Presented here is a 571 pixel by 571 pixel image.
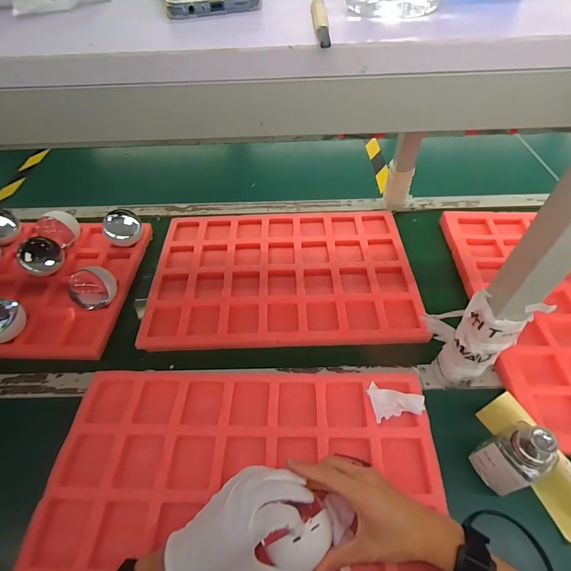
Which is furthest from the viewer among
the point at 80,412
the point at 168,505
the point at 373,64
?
the point at 80,412

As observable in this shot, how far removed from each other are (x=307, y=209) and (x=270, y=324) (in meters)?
0.348

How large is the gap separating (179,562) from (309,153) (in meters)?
0.953

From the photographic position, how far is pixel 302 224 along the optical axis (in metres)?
0.751

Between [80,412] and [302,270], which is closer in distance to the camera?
[80,412]

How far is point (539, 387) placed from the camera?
0.498 m

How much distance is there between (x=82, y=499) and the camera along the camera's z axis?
1.376ft

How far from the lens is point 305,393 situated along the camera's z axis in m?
0.502

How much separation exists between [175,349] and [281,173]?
0.672m

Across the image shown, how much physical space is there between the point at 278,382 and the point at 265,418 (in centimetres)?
5.6

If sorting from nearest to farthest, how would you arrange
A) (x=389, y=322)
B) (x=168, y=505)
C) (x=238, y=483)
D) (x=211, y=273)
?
1. (x=238, y=483)
2. (x=168, y=505)
3. (x=389, y=322)
4. (x=211, y=273)

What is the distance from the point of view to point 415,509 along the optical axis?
349mm

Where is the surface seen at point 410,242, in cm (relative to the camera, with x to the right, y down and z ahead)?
(25.7, -8.8, 70.7)

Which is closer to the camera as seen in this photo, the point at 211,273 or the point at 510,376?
the point at 510,376

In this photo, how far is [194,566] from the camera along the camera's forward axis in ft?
1.022

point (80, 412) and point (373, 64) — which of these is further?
point (80, 412)

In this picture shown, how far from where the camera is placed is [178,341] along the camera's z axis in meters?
0.551

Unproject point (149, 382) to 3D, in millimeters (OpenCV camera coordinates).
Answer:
(-204, 145, 513)

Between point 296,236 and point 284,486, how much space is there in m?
0.485

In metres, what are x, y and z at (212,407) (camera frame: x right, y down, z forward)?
(-0.103, 0.172, 0.485)

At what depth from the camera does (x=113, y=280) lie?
602 millimetres

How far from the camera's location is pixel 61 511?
0.412 m

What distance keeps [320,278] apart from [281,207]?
247mm
